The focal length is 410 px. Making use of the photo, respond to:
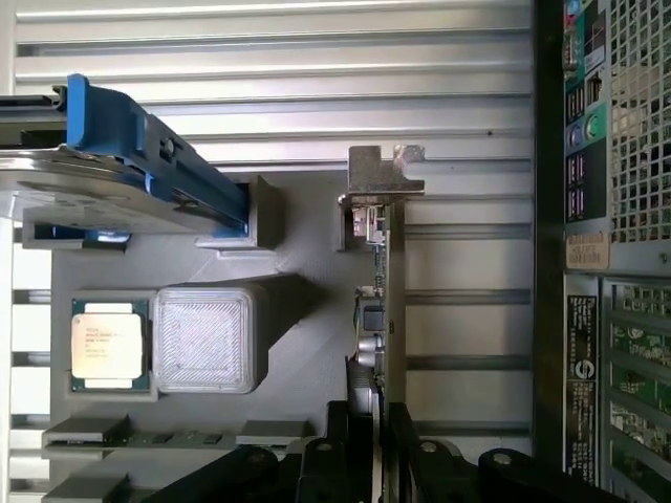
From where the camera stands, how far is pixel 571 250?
20.8 cm

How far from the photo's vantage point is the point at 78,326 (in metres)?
0.228

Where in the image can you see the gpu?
(390, 271)

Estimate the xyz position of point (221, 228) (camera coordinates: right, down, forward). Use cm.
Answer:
(-5.4, -1.3, 19.9)

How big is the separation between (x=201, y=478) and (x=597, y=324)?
8.18 inches

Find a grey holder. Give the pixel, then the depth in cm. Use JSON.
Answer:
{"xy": [304, 242], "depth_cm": 23.9}

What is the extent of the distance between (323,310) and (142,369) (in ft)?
0.344

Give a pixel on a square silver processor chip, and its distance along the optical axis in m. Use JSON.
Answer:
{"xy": [108, 344], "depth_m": 0.226}

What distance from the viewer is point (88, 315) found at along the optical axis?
228mm

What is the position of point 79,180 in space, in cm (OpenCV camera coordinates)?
(-6.6, -2.0, 10.6)

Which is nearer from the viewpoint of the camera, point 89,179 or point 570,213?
point 89,179

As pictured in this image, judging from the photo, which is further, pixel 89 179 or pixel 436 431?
pixel 436 431

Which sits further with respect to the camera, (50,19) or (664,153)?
(50,19)

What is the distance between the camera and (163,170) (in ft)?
0.367

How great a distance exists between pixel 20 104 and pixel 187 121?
0.541 feet

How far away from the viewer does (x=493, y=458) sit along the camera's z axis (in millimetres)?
91

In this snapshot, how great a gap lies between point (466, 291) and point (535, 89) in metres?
0.119

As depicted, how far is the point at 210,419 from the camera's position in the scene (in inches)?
9.34

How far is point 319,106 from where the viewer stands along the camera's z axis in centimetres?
24.5

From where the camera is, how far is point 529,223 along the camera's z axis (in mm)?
235
